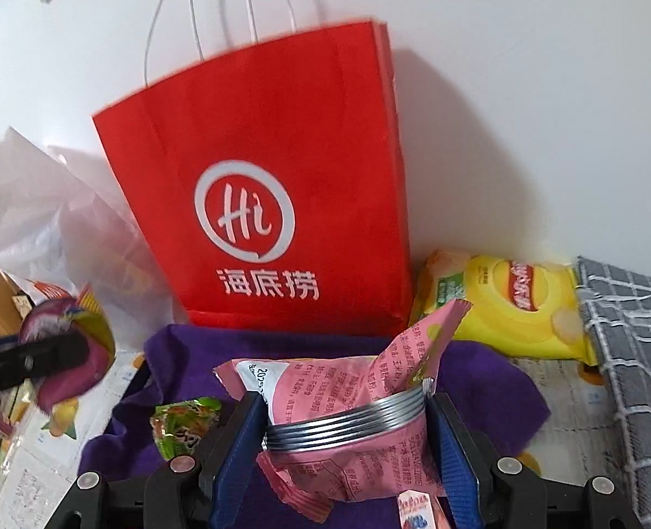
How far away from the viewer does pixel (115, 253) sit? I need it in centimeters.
I'd say 31.3 centimeters.
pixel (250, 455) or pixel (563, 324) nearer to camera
That's pixel (250, 455).
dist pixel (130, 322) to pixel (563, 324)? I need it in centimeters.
It's about 44.5 centimeters.
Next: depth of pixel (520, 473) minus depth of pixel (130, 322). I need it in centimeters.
Close to -27.1 centimeters.
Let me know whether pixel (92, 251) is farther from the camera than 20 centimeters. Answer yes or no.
Yes
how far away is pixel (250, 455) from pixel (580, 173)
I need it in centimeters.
The distance is about 35.5 centimeters.
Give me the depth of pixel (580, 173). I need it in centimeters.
Close to 25.5 centimeters.
